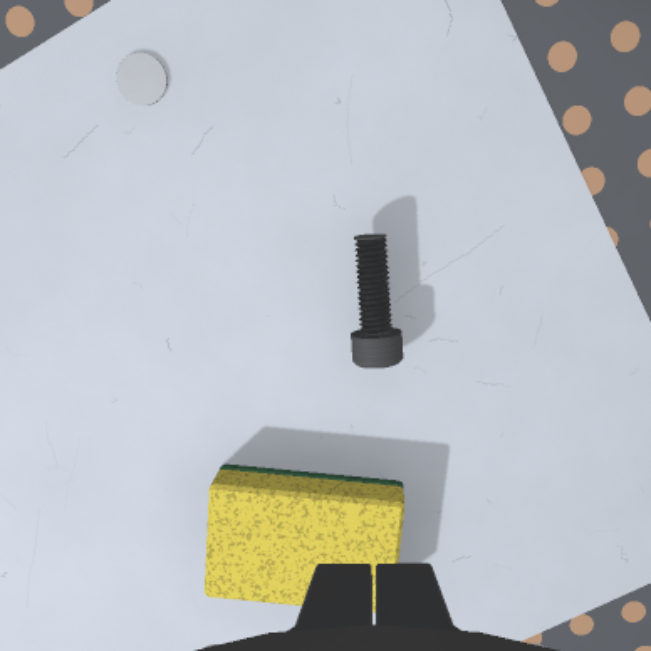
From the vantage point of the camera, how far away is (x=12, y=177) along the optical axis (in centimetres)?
36.0

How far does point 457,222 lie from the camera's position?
34.7 cm

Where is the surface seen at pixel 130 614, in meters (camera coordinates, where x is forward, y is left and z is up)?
(0.408, 0.108, -0.161)

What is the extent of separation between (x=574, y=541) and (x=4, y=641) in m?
0.323

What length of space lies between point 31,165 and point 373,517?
0.236 metres

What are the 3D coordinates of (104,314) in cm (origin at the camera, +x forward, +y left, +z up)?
(37.1, 11.0, 0.5)

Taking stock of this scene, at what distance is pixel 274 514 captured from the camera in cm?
35.8

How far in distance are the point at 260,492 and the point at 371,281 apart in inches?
4.60

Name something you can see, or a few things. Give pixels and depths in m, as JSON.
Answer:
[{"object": "coin", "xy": [141, 79], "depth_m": 0.343}, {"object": "sponge", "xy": [296, 529], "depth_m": 0.359}, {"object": "bolt", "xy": [373, 307], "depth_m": 0.340}]

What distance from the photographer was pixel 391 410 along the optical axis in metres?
0.371

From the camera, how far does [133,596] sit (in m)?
0.406

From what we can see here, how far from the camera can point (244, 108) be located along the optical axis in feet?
1.129

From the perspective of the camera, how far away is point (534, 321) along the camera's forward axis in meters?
0.355

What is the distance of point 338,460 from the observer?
0.379 meters

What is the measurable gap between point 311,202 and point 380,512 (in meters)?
0.155
